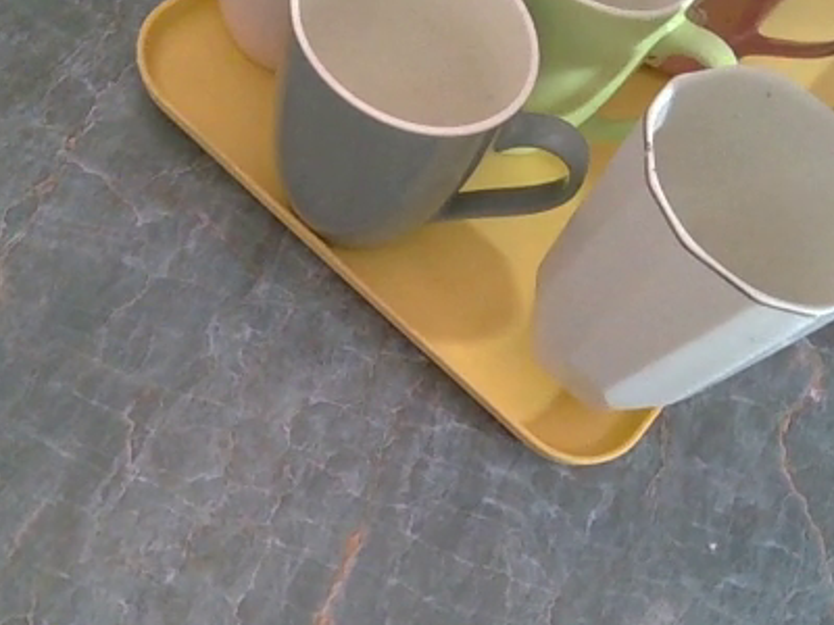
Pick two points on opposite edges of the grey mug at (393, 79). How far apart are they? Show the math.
Physical span ≈ 8.5 cm
Edge pixels: (281, 103), (538, 50)
Apparent span = √((538 - 281)² + (103 - 50)²) = 262 px
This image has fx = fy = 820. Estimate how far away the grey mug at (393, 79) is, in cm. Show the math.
Distance from the camera = focal length × physical span / apparent span = 820 × 8.5 / 262 = 26.6 cm
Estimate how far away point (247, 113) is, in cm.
34.9
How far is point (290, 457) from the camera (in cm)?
31.4
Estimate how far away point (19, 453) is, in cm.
29.1
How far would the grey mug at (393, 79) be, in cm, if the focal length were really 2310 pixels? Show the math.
Distance from the camera = focal length × physical span / apparent span = 2310 × 8.5 / 262 = 74.9 cm
